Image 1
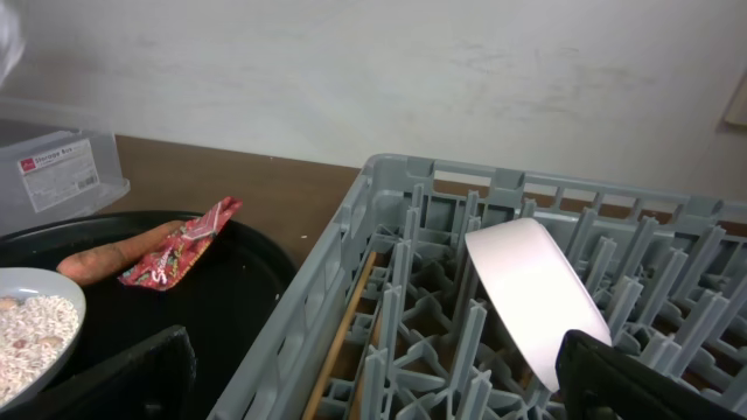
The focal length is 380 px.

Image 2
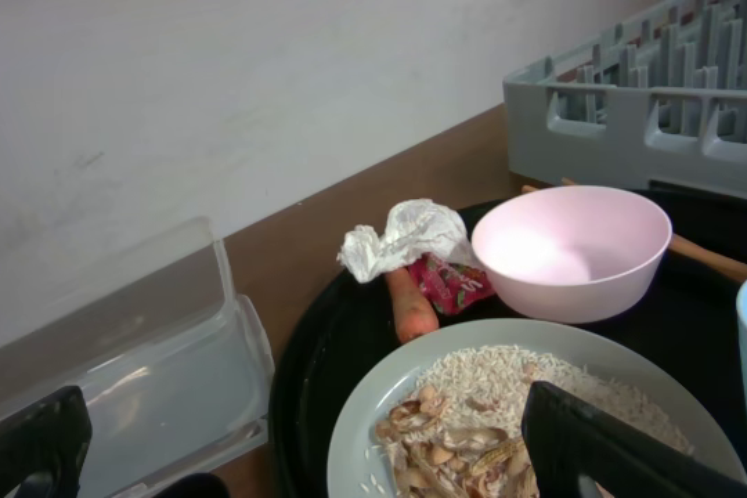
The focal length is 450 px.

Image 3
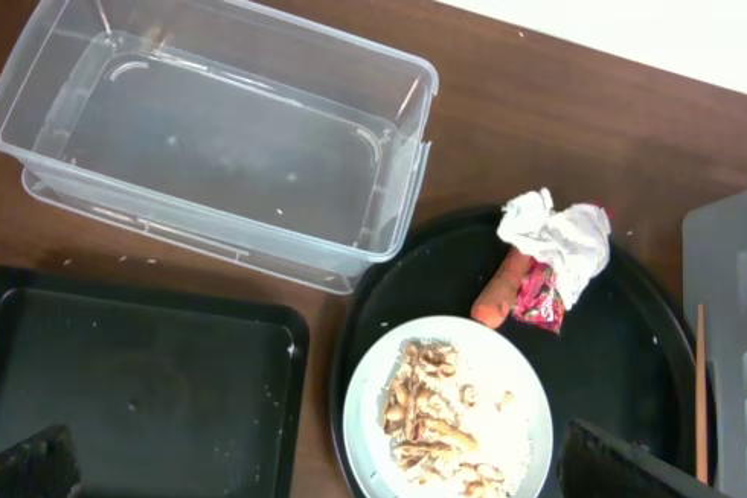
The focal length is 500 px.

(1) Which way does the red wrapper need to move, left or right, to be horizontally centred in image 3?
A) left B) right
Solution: A) left
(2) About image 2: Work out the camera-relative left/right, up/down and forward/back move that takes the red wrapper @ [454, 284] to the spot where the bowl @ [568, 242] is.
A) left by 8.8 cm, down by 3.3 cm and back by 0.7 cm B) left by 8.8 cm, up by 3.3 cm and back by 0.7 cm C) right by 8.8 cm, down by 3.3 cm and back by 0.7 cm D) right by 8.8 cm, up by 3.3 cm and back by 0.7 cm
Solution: D) right by 8.8 cm, up by 3.3 cm and back by 0.7 cm
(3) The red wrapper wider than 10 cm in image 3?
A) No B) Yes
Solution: A) No
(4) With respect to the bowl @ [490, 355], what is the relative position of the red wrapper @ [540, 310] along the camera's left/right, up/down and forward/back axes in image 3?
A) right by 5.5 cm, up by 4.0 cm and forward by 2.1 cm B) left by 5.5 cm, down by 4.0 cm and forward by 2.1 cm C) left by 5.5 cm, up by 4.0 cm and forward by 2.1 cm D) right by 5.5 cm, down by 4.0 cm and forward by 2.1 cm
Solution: A) right by 5.5 cm, up by 4.0 cm and forward by 2.1 cm
